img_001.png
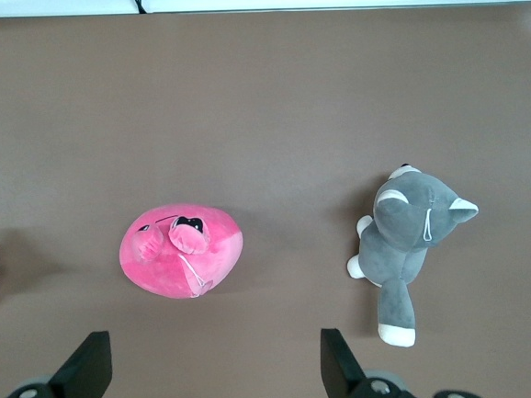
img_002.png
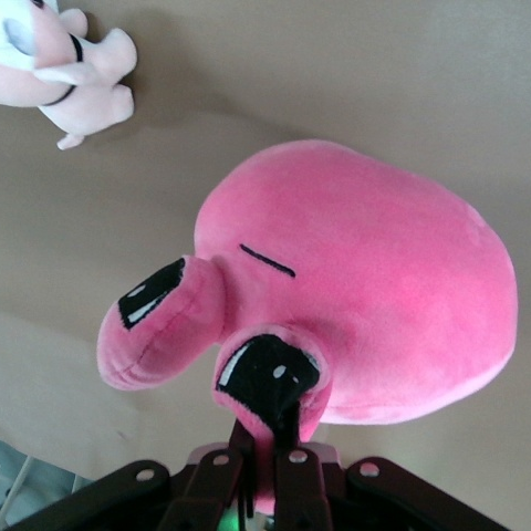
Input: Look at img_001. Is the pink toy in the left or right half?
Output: left
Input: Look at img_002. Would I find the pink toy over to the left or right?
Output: right
